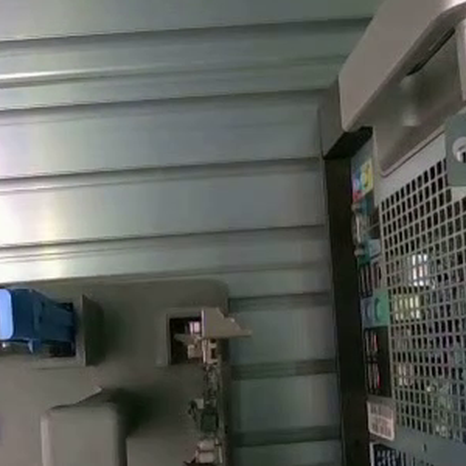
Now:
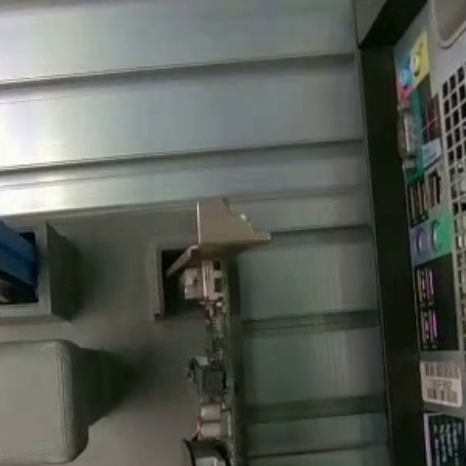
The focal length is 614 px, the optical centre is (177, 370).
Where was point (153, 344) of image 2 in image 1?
[159, 384]
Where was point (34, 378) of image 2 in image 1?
[95, 432]
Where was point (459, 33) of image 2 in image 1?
[392, 169]
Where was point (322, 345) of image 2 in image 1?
[292, 385]
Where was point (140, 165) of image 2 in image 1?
[151, 242]
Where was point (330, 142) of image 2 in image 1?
[300, 226]
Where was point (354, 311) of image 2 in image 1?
[318, 359]
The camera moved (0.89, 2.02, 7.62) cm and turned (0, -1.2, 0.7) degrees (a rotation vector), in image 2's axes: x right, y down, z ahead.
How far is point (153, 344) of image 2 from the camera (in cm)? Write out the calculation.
Same point in image 1: (159, 384)
Lens distortion: small
With the camera's turn undone = (159, 384) rotated by (0, 1.2, -0.7) degrees = (172, 384)
Parallax in y = 384 - 344 = 40 px
Pixels from centre = 384 - 370 = 14 px
Depth = (focal length × move down - pixels from centre × move ahead) / parallax = (614 × 2.02 - 14 × 7.62) / 40 = (1240.28 - 106.68) / 40 = 1133.6 / 40 = 28.3 cm
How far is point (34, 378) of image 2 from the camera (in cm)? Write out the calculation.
Same point in image 1: (95, 432)
Lens distortion: small
With the camera's turn undone = (95, 432) rotated by (0, 1.2, -0.7) degrees = (109, 433)
Parallax in x = 109 - 34 = 75 px
Pixels from centre = 109 - 177 = -68 px
Depth = (focal length × move right - pixels from centre × move ahead) / parallax = (614 × 0.89 - (-68) × 7.62) / 75 = (546.46 - (-518.16)) / 75 = 1064.62 / 75 = 14.2 cm
